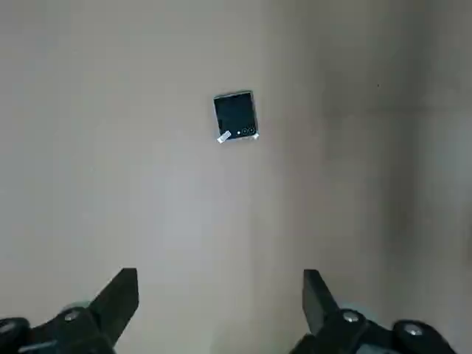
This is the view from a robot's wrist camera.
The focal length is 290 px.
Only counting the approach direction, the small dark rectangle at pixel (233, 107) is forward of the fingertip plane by 42 cm.
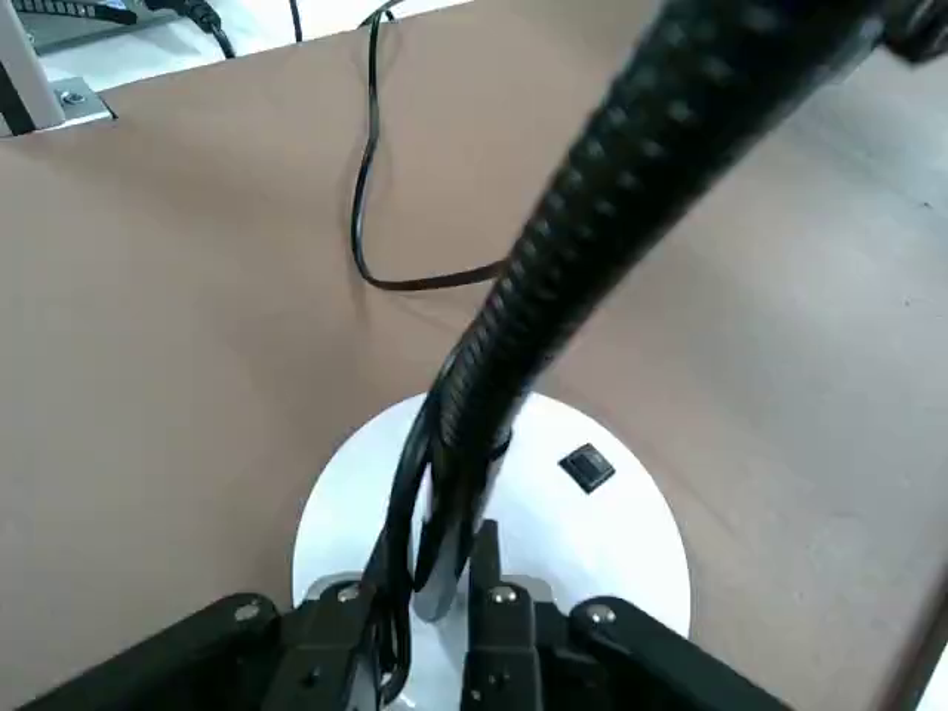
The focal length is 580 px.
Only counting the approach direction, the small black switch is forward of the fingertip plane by 7 cm.
